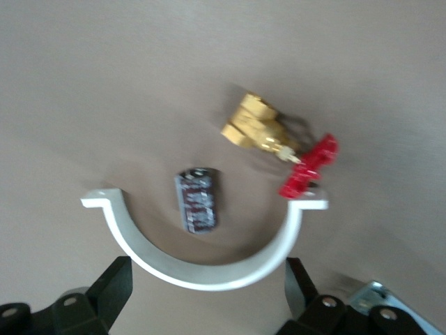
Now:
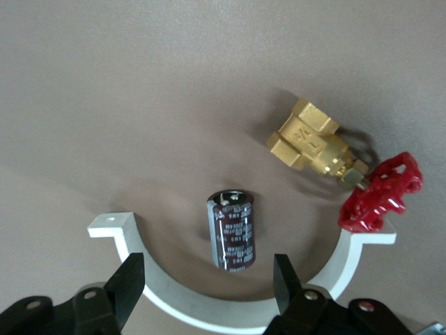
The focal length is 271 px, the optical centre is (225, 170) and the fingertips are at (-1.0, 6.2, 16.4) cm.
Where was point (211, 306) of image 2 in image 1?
[186, 268]
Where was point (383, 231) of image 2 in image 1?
[316, 198]
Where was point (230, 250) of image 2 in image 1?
[194, 216]
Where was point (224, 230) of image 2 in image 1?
[187, 198]
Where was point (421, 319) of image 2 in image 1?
[361, 279]
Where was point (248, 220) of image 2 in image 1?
[209, 191]
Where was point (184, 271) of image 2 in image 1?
[162, 238]
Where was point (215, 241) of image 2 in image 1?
[182, 209]
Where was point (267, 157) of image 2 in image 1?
[225, 140]
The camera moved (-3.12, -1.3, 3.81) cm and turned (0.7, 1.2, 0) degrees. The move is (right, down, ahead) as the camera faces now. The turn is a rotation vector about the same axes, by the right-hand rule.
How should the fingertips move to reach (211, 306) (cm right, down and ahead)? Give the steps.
Match in image 1: (186, 268)
Lens distortion: small
Corrected for the turn = (186, 268) rotated by (-0.7, -1.2, 0) degrees = (180, 272)
Disparity in y = 272 − 306 = -34 px
Pixels from centre = 272 − 170 = 102 px
Depth = (focal length × move down − pixels from centre × move ahead) / disparity = (271 × (-1.3) − 102 × 3.81) / (-34) = (-352.3 − 388.62) / (-34) = -740.92 / (-34) = 21.8 cm
Right of the camera = (x − centre x) × depth / focal length = (211 − 225) × 21.8 / 271 = -1.1 cm
Down from the camera = (y − centre y) × depth / focal length = (306 − 170) × 21.8 / 271 = 10.9 cm
From the fingertips = (right, down, depth) − fingertips = (-1.1, 10.9, 21.8) − (-1.0, 6.2, 16.4) = (-0.1, 4.7, 5.4) cm
Between the fingers? no
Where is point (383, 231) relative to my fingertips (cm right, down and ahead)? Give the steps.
Match in image 1: (316, 198)
Lens distortion: small
Corrected for the turn = (316, 198) rotated by (-0.7, -1.2, 0) degrees = (310, 201)
Disparity in x = 310 − 383 = -73 px
Pixels from centre = 310 − 225 = 85 px
Depth = (focal length × move right − pixels from centre × move ahead) / disparity = (271 × (-3.12) − 85 × 3.81) / (-73) = (-845.52 − 323.85) / (-73) = -1169.37 / (-73) = 16.0 cm
Right of the camera ≈ 9.5 cm
Down from the camera ≈ 3.6 cm
From the fingertips = (right, down, depth) − fingertips = (9.5, 3.6, 16.0) − (-1.0, 6.2, 16.4) = (10.5, -2.6, -0.4) cm
Between the fingers? no
